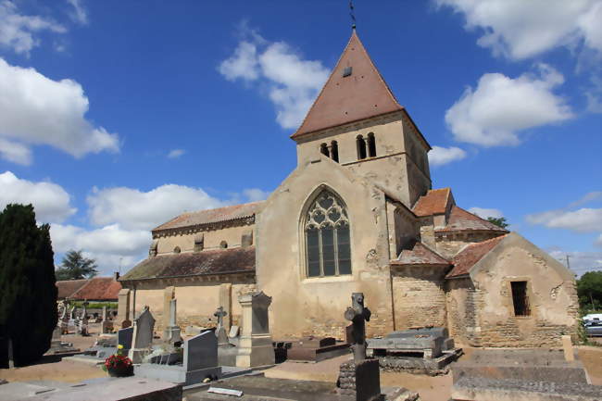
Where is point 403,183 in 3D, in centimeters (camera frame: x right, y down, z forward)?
(530, -86, 2180)

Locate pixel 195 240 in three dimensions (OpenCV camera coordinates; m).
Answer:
(-6.82, 2.58, 27.33)

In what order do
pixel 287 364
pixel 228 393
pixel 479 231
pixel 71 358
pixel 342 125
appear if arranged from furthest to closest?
pixel 342 125
pixel 479 231
pixel 71 358
pixel 287 364
pixel 228 393

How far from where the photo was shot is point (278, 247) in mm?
20016

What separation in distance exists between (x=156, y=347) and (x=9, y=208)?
8.32m

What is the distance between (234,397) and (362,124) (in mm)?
18471

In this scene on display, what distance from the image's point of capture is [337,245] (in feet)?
62.0

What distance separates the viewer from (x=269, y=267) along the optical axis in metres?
20.1

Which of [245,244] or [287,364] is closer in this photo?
[287,364]

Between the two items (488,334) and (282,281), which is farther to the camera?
(282,281)

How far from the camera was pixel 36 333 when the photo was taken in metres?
15.5

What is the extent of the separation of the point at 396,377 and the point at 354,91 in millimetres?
17864

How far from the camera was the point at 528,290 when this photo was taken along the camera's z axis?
51.8ft

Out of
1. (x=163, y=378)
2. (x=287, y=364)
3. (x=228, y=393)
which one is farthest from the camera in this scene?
(x=287, y=364)

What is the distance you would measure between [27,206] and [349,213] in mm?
13041

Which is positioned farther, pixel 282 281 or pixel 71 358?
pixel 282 281

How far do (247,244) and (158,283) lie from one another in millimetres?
5930

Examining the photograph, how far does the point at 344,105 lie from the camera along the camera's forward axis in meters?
24.8

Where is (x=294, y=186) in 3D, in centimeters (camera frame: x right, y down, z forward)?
(-33, -67, 2030)

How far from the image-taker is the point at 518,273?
15.9 meters

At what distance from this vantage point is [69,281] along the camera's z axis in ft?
163

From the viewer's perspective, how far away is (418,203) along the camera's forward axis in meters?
22.3

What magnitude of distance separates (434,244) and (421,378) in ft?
32.9
